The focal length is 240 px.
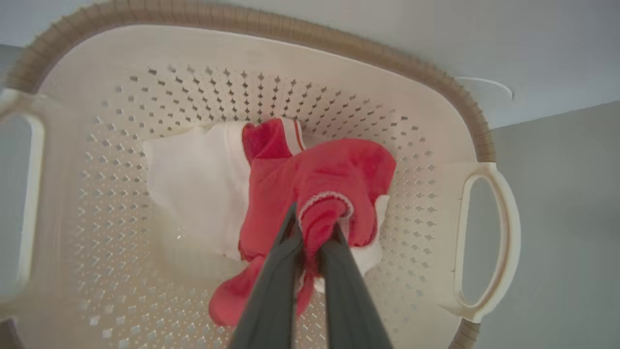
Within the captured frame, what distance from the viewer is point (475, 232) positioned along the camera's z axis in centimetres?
38.0

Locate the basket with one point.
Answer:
(271, 58)

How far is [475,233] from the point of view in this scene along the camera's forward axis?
0.380 m

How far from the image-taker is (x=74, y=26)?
139 mm

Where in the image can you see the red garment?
(333,175)
